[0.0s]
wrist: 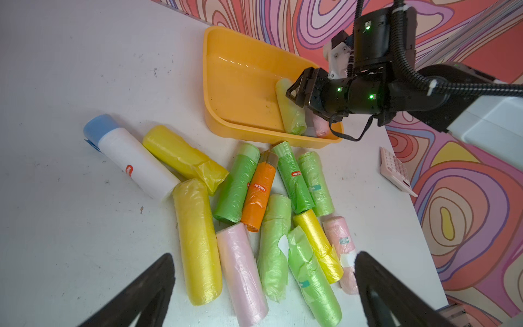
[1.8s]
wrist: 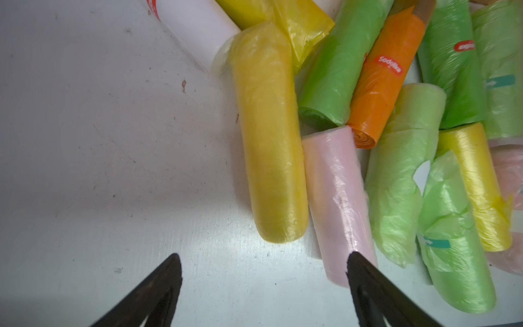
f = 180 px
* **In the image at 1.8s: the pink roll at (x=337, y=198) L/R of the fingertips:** right
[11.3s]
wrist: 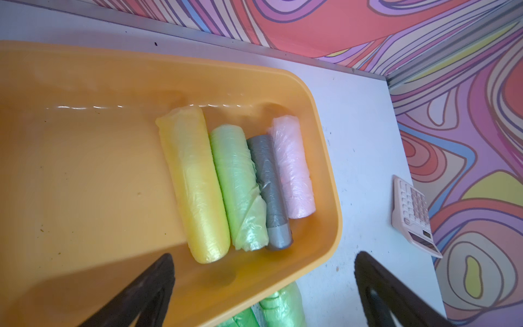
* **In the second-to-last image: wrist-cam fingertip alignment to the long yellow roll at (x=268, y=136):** right: 5 mm and up: 39 mm
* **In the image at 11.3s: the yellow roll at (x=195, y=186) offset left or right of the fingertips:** left: 73 mm
